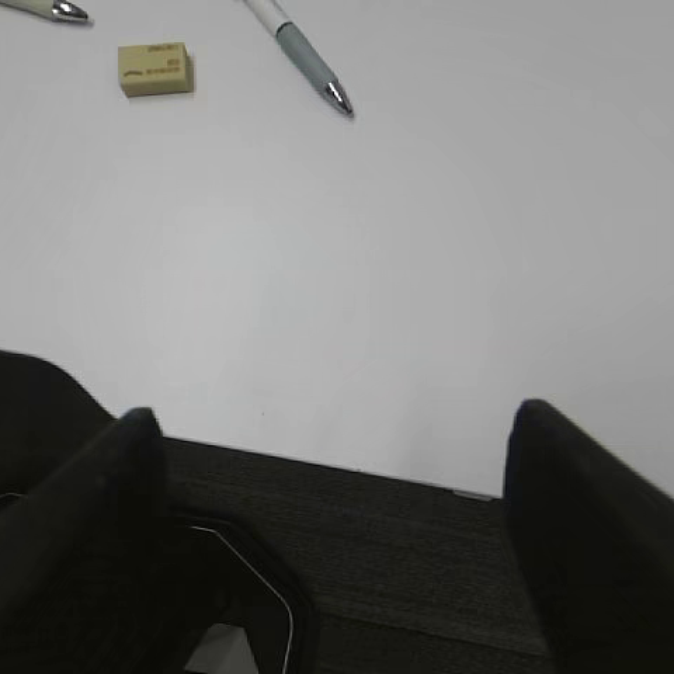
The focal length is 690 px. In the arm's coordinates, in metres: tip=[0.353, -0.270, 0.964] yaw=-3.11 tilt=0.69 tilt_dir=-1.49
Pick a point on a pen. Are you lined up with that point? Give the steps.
Pen: at (296, 48)
Spot straight below the gripper: (348, 477)
Offset right in the picture ≈ -0.021 m
Offset up in the picture ≈ 0.202 m
Picture right, in the arm's axes = (cos(yaw), sin(yaw)) = (cos(-3.11), sin(-3.11)) = (-1.000, -0.032)
Picture up, in the arm's axes = (-sin(yaw), cos(yaw)) = (0.032, -1.000)
Move = offset right × picture right + offset up × picture up = -0.021 × (-1.000, -0.032) + 0.202 × (0.032, -1.000) = (0.027, -0.201) m
New position = tip + move = (0.353, -0.270) + (0.027, -0.201) = (0.380, -0.471) m
Distance to move = √(0.027² + (-0.201)²) = 0.203 m
Lined up (within 0.02 m)? 0.203 ≥ 0.02, so no
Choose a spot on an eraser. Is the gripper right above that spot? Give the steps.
Eraser: at (150, 69)
Spot straight below the gripper: (348, 477)
Offset right in the picture ≈ -0.090 m
Offset up in the picture ≈ 0.190 m
Picture right, in the arm's axes = (cos(yaw), sin(yaw)) = (cos(-3.11), sin(-3.11)) = (-1.000, -0.032)
Picture up, in the arm's axes = (-sin(yaw), cos(yaw)) = (0.032, -1.000)
Move = offset right × picture right + offset up × picture up = -0.090 × (-1.000, -0.032) + 0.190 × (0.032, -1.000) = (0.096, -0.187) m
New position = tip + move = (0.353, -0.270) + (0.096, -0.187) = (0.449, -0.457) m
Distance to move = √(0.096² + (-0.187)²) = 0.210 m
Lined up (within 0.02 m)? 0.210 ≥ 0.02, so no
